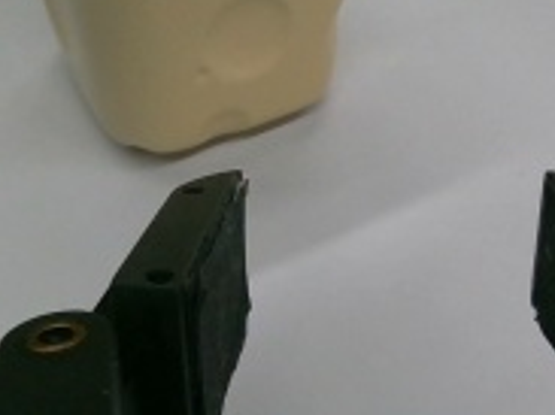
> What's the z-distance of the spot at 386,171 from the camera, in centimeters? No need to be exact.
~22 centimeters.
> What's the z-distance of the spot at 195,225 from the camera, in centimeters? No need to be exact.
~9 centimeters.
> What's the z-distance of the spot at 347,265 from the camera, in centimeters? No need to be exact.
~20 centimeters.
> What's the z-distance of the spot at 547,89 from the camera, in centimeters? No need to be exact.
~25 centimeters.
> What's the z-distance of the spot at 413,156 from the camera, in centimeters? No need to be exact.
~23 centimeters.
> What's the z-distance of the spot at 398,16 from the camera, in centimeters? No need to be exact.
~28 centimeters.
